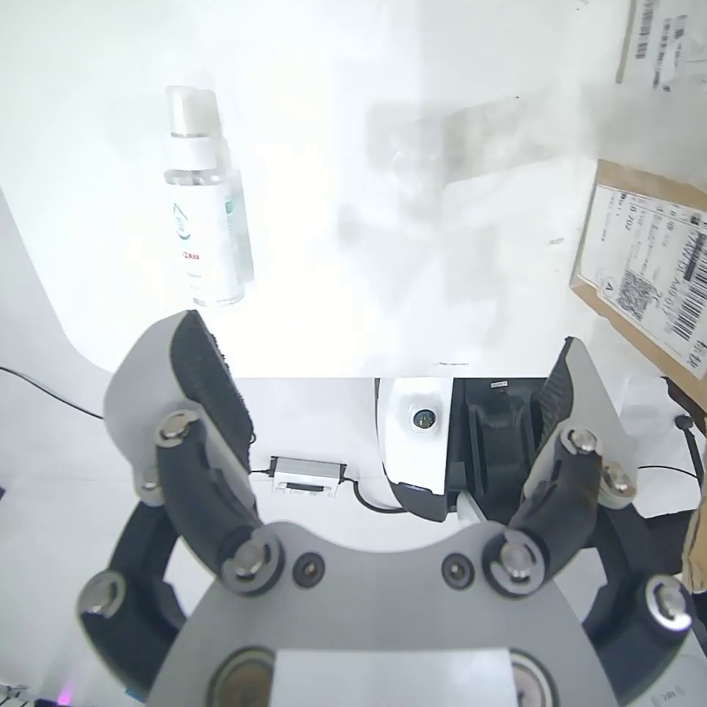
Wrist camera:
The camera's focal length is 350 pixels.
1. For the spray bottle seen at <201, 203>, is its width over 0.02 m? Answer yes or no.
Yes
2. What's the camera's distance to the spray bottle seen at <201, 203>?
~22.4 cm
